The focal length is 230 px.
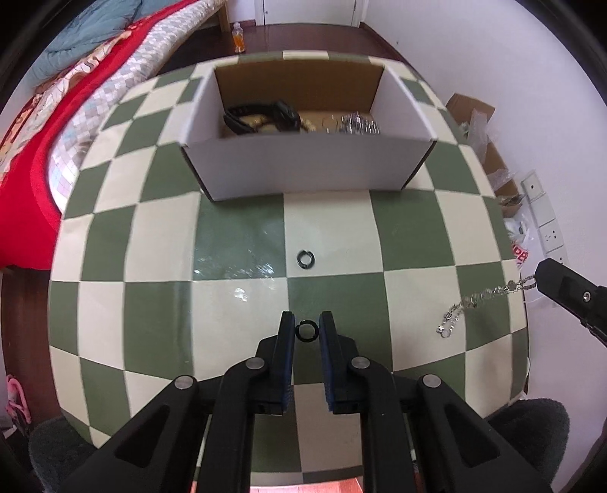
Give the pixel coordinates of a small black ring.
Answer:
(298,331)

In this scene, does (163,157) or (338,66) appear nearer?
(338,66)

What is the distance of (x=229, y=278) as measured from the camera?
6.79 inches

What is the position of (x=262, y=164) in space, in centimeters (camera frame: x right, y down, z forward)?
(-3.0, -6.7, 15.5)

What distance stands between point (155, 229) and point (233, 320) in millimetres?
113

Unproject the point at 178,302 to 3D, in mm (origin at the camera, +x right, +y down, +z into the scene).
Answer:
(-102, 36, 164)

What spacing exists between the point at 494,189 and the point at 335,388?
2.836 feet

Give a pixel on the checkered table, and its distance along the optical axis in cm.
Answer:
[235, 235], 18.3 cm

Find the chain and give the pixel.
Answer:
(470, 302)

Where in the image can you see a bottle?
[239, 38]

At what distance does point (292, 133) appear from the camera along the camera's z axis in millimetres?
130

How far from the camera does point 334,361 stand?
3.24 inches

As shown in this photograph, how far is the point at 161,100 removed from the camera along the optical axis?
24.1 cm

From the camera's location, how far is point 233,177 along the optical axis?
16.6cm

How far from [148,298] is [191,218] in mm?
80

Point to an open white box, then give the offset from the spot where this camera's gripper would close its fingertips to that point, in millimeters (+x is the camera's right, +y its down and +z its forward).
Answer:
[304,167], offset (-1, -102, 35)

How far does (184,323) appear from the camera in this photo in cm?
15.9

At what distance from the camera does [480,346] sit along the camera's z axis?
0.163 meters

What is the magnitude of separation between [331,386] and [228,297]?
0.387 ft

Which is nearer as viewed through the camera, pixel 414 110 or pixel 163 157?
pixel 414 110

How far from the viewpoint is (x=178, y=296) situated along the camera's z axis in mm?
165

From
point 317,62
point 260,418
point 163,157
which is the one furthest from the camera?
point 163,157
